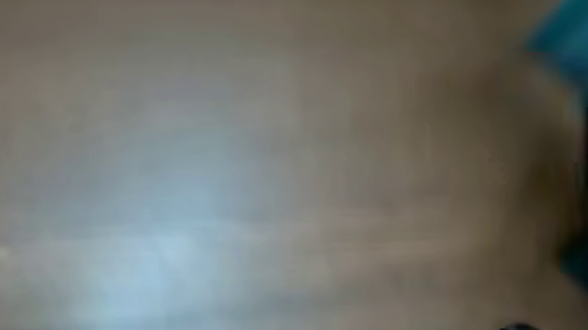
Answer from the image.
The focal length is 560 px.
| viewer distance to the spot at 166,322 | 47.9 cm. |
| d(the spot at 159,294, the spot at 310,4) | 36.2 cm. |
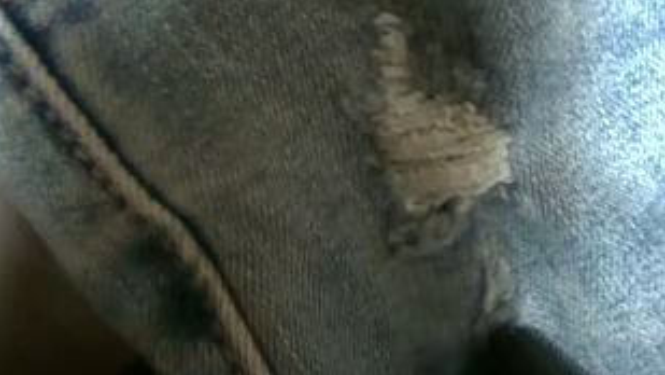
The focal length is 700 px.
| viewer distance to the spot at 319,367 | 8.7 cm. |
| d(the spot at 508,145, the spot at 192,115) | 3.6 cm. |
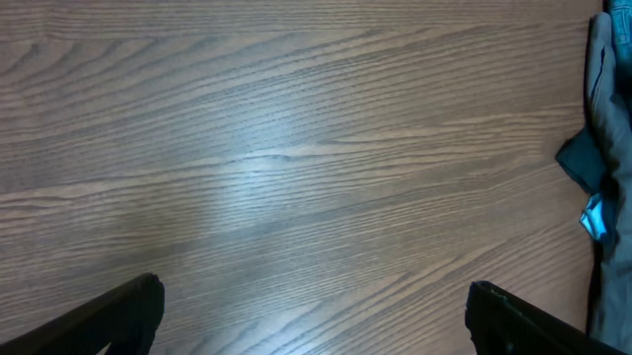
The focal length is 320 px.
| viewer distance to the trousers seen at 607,89 | 46.9 cm. |
| d(the trousers seen at 607,89, the spot at 191,293) | 62.0 cm. |
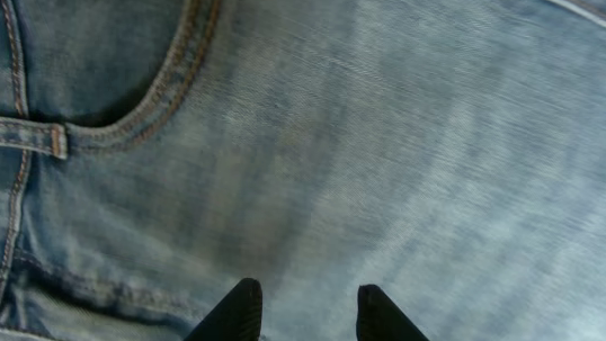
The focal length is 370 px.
| viewer distance to the spot at 566,198 | 15.2 cm. |
| d(the spot at 65,47, the spot at 500,95) | 15.9 cm. |
